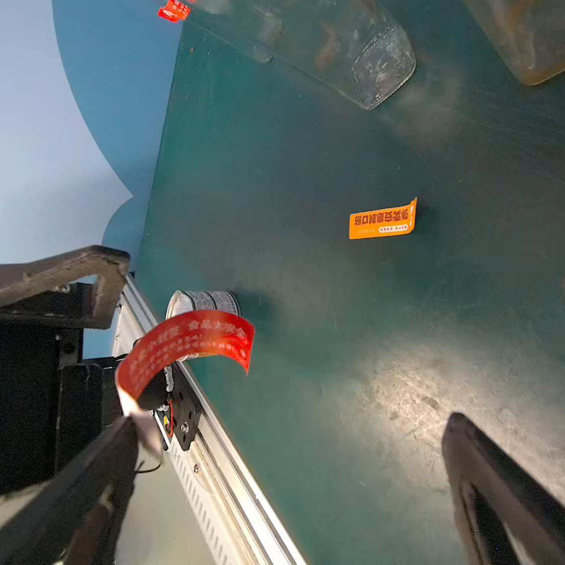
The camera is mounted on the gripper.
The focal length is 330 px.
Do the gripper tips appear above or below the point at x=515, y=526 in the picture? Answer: Above
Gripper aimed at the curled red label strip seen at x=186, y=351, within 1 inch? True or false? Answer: False
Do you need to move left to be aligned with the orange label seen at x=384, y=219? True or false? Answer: False
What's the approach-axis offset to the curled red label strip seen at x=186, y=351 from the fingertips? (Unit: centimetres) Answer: 3.2 centimetres
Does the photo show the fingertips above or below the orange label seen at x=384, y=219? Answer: Below
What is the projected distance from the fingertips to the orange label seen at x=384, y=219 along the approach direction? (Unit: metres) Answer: 0.189 metres
